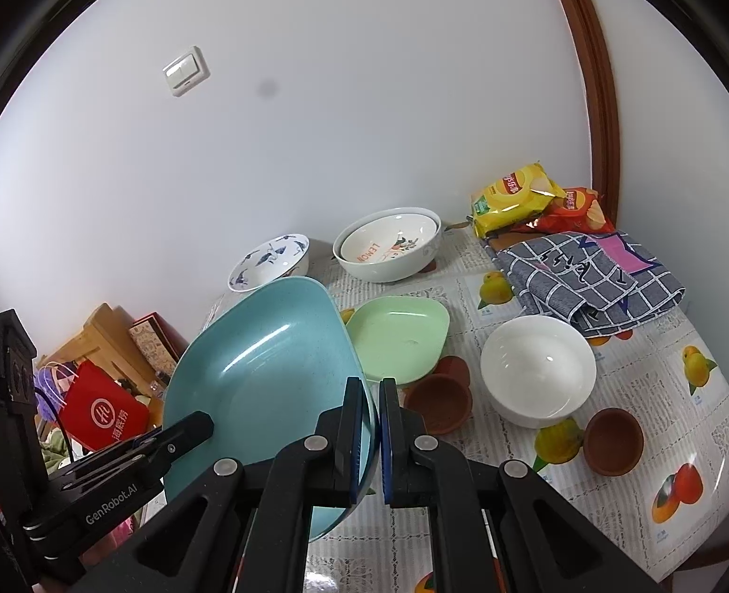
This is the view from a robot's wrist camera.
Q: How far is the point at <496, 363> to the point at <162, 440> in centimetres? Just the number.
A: 29.5
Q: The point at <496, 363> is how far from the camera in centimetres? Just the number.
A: 27.2
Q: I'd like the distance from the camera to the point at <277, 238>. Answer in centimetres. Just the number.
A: 61.0
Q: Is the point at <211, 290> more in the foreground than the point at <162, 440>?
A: nope
